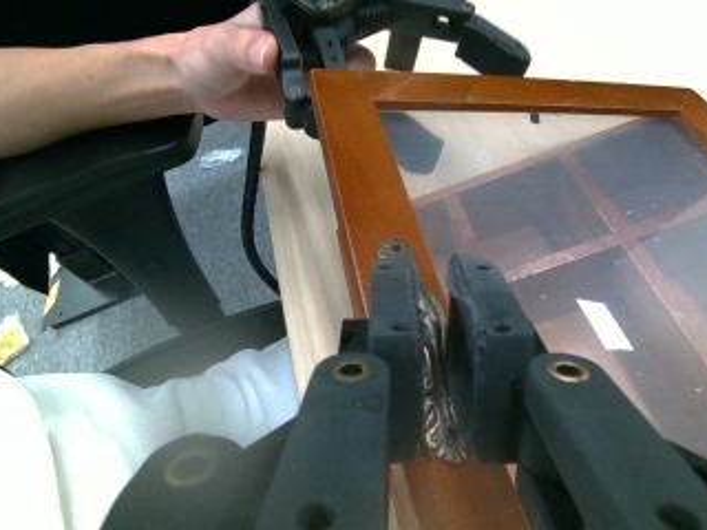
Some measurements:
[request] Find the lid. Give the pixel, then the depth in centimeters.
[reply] (606, 221), 18.5 cm
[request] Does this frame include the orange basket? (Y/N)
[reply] N.
